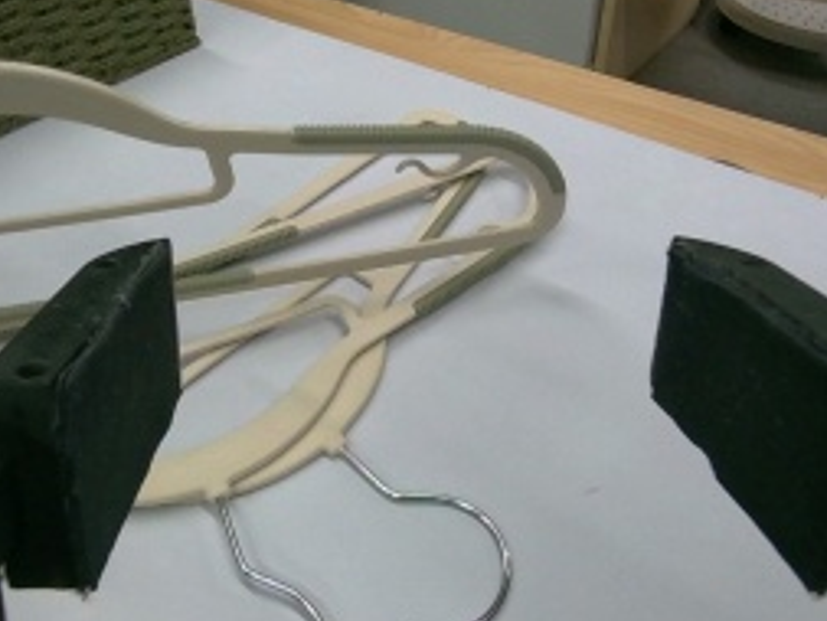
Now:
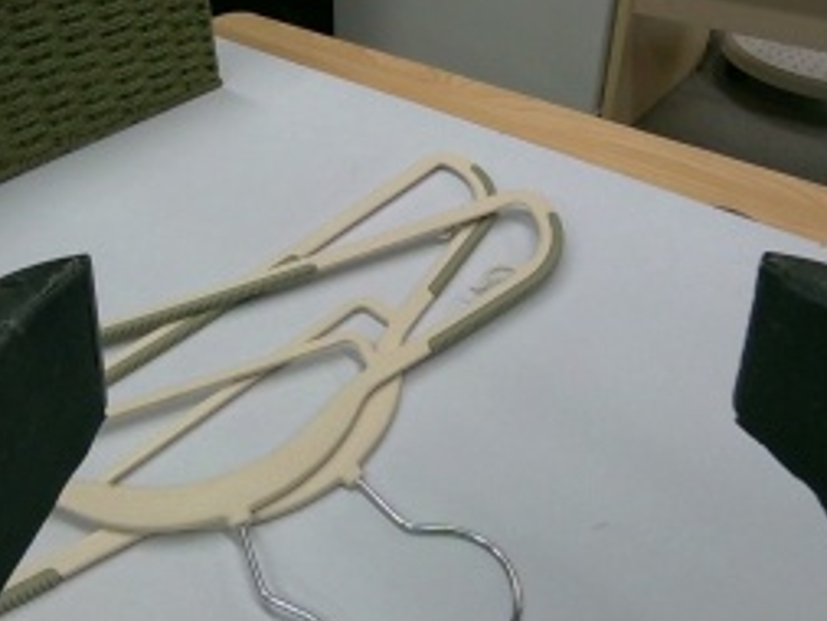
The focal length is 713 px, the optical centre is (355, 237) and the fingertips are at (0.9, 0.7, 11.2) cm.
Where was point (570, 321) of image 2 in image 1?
[561, 279]
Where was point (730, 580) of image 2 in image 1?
[726, 541]
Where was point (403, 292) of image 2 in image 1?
[388, 253]
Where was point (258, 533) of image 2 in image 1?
[237, 506]
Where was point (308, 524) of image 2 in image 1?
[290, 495]
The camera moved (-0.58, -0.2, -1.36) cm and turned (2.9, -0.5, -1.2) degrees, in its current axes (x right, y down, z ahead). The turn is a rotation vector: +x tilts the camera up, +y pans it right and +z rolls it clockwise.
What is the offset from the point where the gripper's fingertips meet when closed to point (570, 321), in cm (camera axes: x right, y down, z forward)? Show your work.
In image 1: (561, 279)
Lens distortion: small
With the camera's turn undone = (561, 279) rotated by (-2.9, 0.5, 1.2) degrees = (567, 320)
Parallax in x = 567 − 570 = -3 px, too small to triangulate
Depth by eye ≈ 33.5 cm
Right of the camera = (x − centre x) × depth / focal length = (570 − 355) × 33.5 / 713 = 10.1 cm
Down from the camera = (y − centre y) × depth / focal length = (321 − 237) × 33.5 / 713 = 3.9 cm
From the fingertips = (right, down, depth) − fingertips = (10.1, 3.9, 33.5) − (0.9, 0.7, 11.2) = (9.2, 3.2, 22.3) cm
Between the fingers? no
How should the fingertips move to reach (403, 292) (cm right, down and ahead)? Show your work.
In image 1: (388, 253)
Lens distortion: small
With the camera's turn undone = (388, 253) rotated by (-2.9, 0.5, 1.2) degrees = (394, 290)
Parallax in x = 394 − 403 = -9 px, too small to triangulate
Depth by eye ≈ 35.9 cm
Right of the camera = (x − centre x) × depth / focal length = (403 − 355) × 35.9 / 713 = 2.4 cm
Down from the camera = (y − centre y) × depth / focal length = (292 − 237) × 35.9 / 713 = 2.8 cm
From the fingertips = (right, down, depth) − fingertips = (2.4, 2.8, 35.9) − (0.9, 0.7, 11.2) = (1.5, 2.1, 24.7) cm
Between the fingers? no
